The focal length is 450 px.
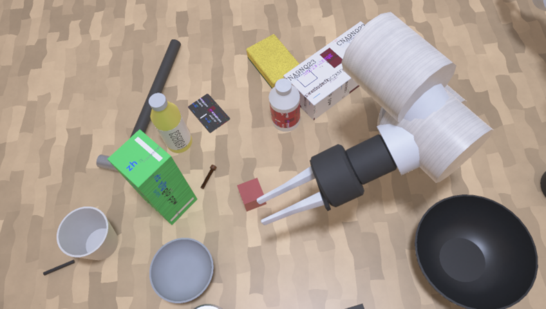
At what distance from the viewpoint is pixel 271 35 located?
1.003m

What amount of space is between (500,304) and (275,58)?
624 mm

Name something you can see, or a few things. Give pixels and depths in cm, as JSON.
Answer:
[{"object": "bowl", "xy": [476, 252], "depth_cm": 79.4}, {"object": "bottle", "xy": [169, 123], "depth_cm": 82.5}, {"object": "block", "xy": [250, 194], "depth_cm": 83.1}, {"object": "box", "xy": [154, 176], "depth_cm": 70.0}]

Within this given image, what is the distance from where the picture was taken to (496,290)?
74.9cm

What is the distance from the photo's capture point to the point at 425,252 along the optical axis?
0.786 meters

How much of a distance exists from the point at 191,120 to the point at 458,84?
0.570 metres

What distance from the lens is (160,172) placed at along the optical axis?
27.88 inches

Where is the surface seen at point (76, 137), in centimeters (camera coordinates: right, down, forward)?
(-41.7, -3.6, 95.7)

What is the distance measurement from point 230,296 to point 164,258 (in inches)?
5.44

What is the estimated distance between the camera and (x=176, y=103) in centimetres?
97.8

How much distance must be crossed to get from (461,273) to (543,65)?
0.498m

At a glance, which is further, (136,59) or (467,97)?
(136,59)

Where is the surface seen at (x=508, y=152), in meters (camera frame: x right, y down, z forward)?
(0.457, -0.004, 0.878)

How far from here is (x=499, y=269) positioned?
0.771 metres

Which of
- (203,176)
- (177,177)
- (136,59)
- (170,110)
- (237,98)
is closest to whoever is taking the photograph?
(177,177)

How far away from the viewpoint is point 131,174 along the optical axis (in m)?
0.693

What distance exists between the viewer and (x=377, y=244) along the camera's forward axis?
2.677 ft

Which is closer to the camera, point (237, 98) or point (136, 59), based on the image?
point (237, 98)
